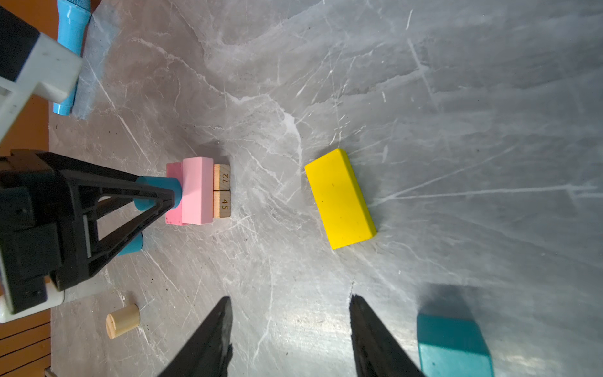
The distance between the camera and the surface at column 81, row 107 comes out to 42.6 centimeters.
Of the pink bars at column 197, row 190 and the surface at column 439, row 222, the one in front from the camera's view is the surface at column 439, row 222.
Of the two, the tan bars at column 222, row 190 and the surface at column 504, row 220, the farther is the tan bars at column 222, row 190.
